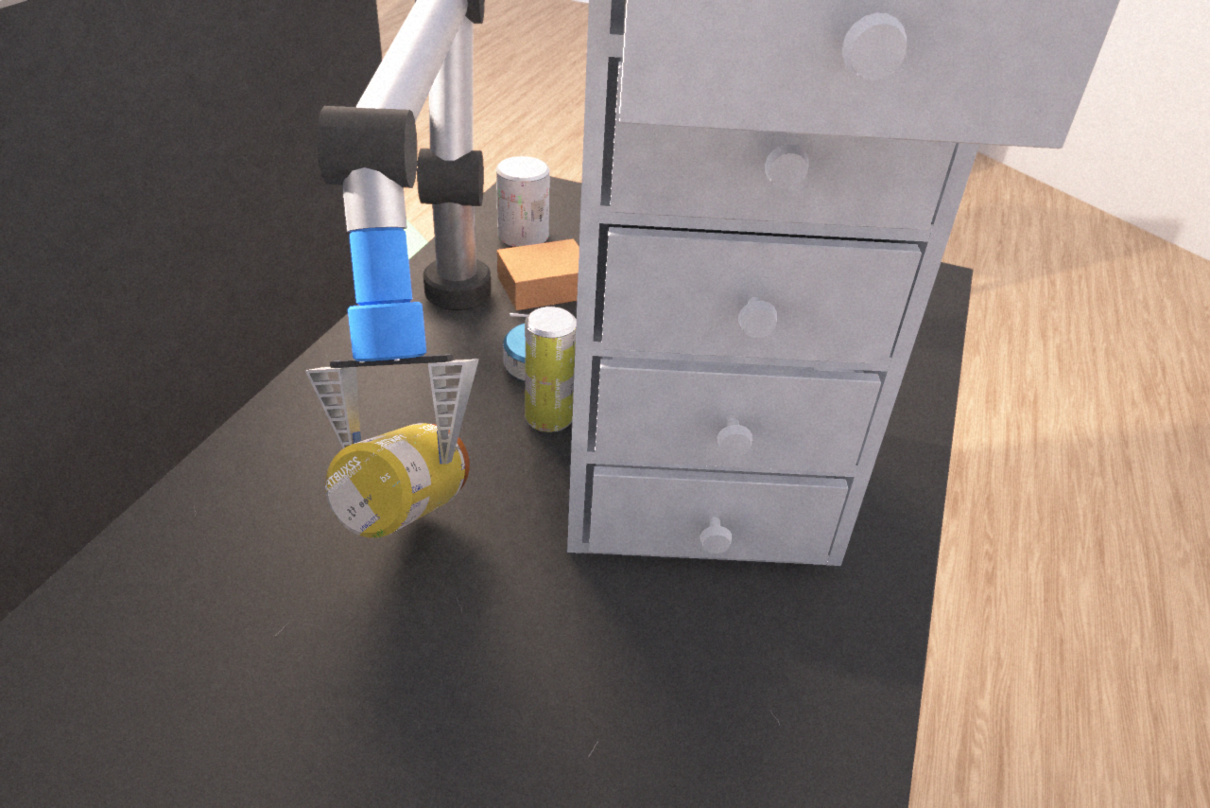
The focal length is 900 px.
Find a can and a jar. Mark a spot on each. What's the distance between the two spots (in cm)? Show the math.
Can: pixel (549, 368), depth ≈ 92.6 cm
Jar: pixel (393, 480), depth ≈ 74.4 cm
Offset in the image plane ≈ 15.4 cm
Depth offset = 92.6 − 74.4 = 18.2 cm
Distance = √(offset in the image plane² + depth offset²) = √(15.4² + 18.2²) = 23.8 cm
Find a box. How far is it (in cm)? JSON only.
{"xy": [540, 273], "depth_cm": 116.0}
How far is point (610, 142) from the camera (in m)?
0.71
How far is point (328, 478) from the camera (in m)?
0.76
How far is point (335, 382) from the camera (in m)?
0.81
